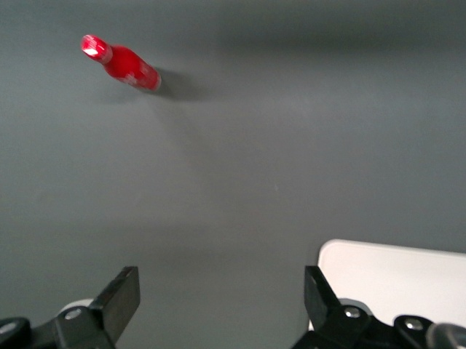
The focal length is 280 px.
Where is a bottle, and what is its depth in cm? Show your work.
Position in the image: (121, 63)
Endpoints: (113, 77), (128, 48)
Size in the image = sqrt((128 - 113)^2 + (77 - 48)^2) = 33 px
Physical size ≈ 5.1 cm
Depth = focal length * physical size / size in the image = 280 * 5.1 / 33 = 43.3 cm
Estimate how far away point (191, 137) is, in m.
0.542
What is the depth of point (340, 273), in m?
0.555
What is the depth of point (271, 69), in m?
0.524
